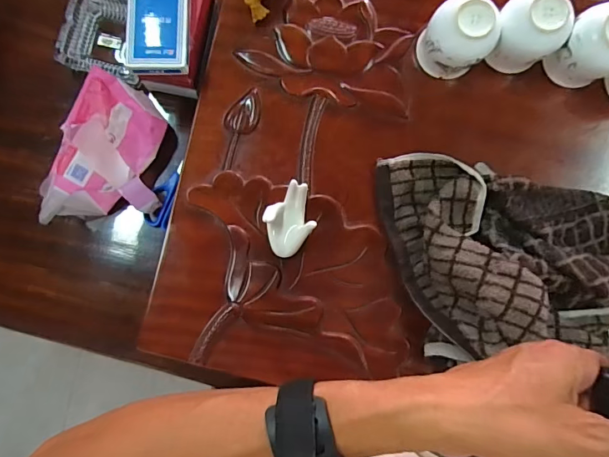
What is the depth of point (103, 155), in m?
0.457
